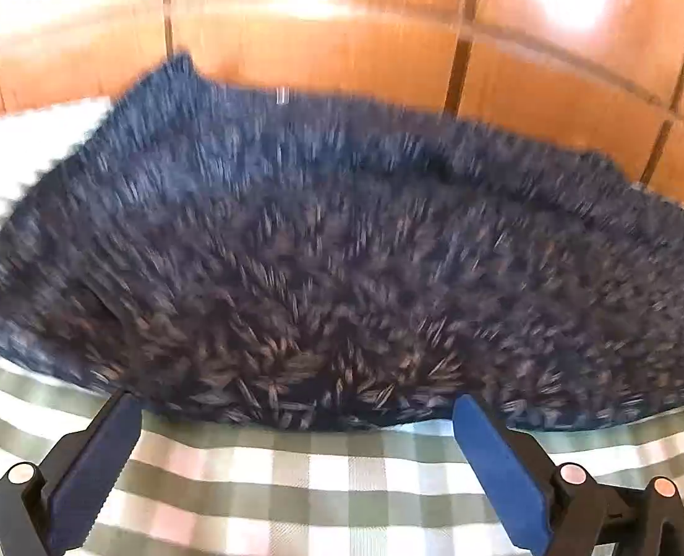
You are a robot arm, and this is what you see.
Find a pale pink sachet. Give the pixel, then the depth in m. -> The camera can't see the pale pink sachet from here.
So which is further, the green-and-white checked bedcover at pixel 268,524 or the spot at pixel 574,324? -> the spot at pixel 574,324
